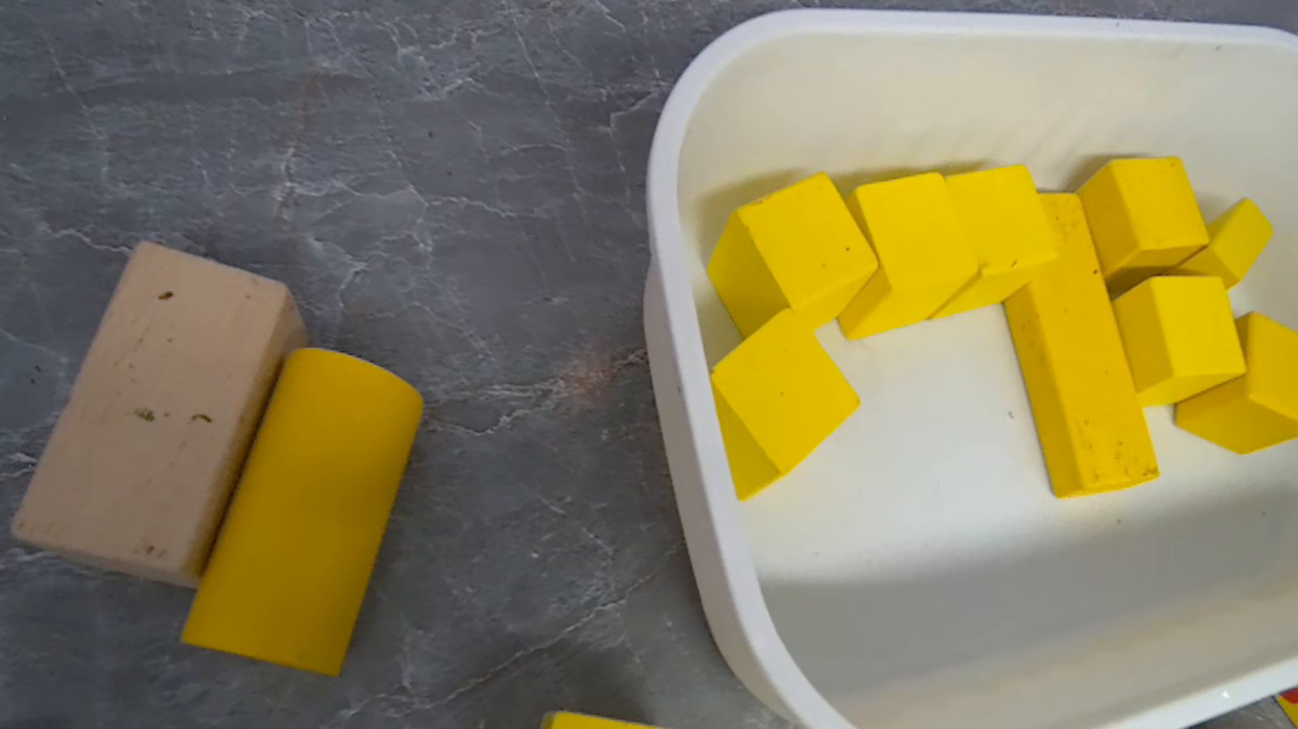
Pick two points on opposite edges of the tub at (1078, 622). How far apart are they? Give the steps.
Physical size ≈ 16.3 cm
Edges: (932, 13), (1190, 723)
Size in the image = √((1190 - 932)² + (723 - 13)²) = 755 px
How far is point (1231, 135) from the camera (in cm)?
26.5
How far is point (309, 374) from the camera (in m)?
0.171
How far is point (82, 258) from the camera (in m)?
0.188
